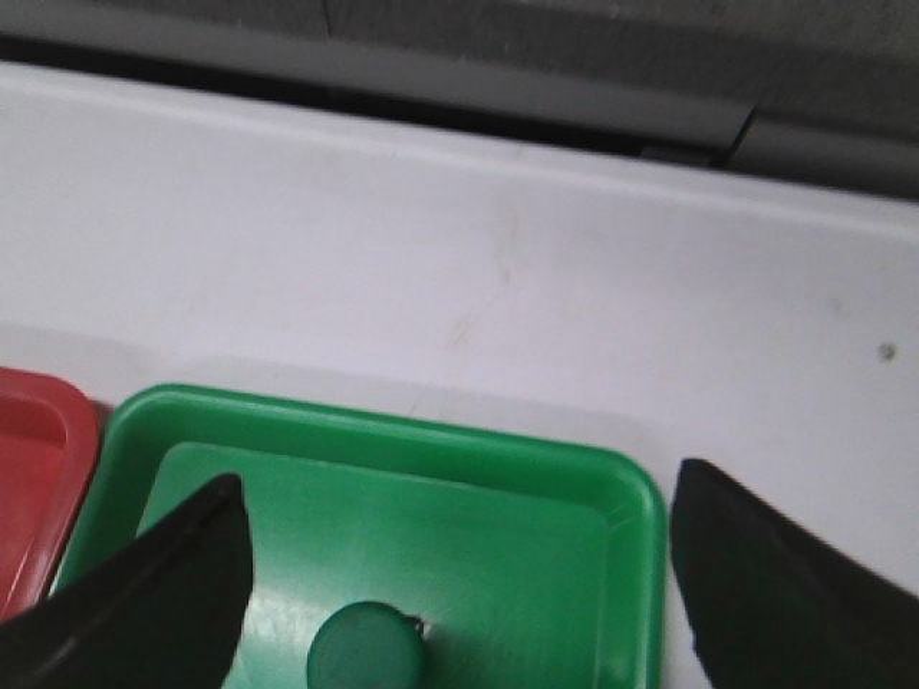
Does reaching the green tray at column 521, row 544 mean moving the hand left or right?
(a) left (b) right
b
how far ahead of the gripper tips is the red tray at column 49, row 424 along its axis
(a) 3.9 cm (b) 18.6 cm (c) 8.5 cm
b
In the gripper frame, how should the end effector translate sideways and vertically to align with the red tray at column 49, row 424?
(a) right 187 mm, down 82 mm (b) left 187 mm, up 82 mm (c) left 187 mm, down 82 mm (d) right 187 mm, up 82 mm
c
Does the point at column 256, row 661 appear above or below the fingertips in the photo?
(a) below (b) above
a
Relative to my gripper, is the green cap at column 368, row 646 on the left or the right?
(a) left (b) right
a
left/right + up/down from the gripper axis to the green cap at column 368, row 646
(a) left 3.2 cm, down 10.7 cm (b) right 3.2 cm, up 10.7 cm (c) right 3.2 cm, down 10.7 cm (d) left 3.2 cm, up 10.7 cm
a
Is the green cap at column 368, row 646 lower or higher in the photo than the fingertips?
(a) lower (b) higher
a
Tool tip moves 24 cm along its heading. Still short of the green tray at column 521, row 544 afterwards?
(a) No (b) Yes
a
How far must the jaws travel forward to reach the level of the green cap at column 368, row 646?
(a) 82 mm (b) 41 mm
a
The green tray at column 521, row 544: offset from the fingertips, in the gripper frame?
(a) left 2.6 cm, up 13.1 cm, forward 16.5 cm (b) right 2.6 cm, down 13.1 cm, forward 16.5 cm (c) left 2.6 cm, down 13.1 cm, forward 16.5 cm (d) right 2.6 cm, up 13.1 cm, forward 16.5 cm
b
